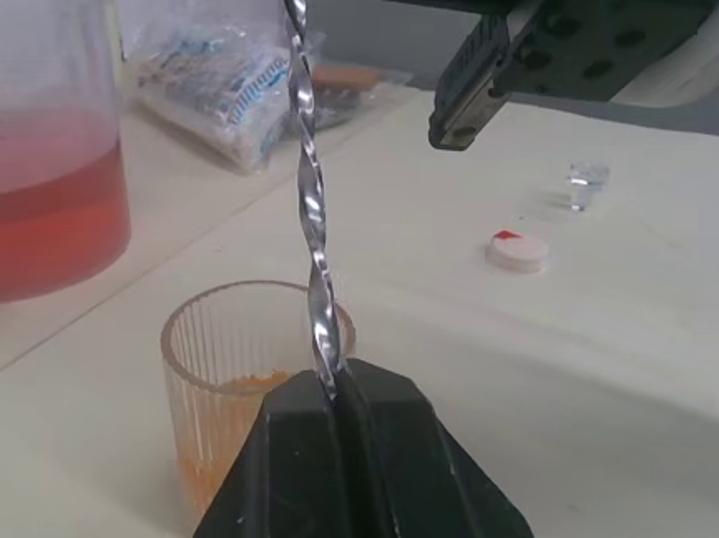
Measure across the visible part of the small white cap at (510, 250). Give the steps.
Physical size ≈ 3.8 cm
Edge pixels: (487, 245), (545, 260)
Size in the image = √((545 − 487)² + (260 − 245)²) = 60 px
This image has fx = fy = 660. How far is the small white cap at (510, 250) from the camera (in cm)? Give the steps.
Distance from the camera = focal length × physical size / size in the image = 660 × 3.8 / 60 = 41.8 cm
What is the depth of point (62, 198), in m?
0.396
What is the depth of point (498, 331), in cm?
37.3
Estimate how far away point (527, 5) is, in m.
0.136
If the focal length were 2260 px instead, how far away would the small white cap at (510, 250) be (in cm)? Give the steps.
Distance from the camera = focal length × physical size / size in the image = 2260 × 3.8 / 60 = 143.1 cm
